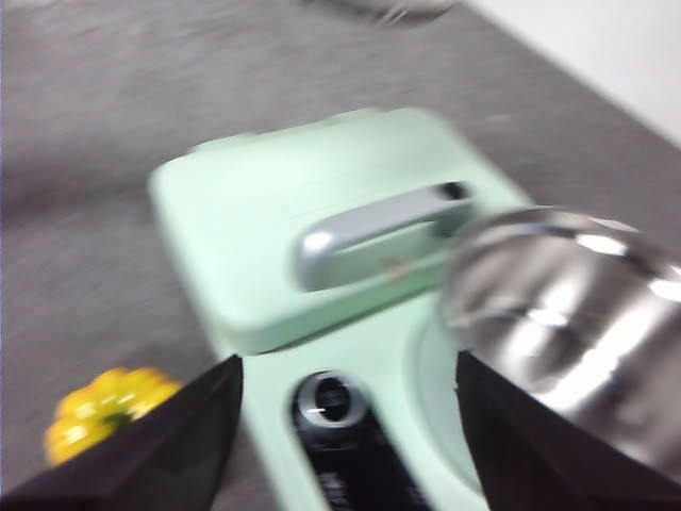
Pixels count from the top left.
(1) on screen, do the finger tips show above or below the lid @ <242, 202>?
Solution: In the frame, the finger tips are below the lid @ <242, 202>.
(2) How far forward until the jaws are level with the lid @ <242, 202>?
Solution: 22.5 centimeters or so.
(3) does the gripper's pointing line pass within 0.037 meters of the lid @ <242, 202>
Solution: no
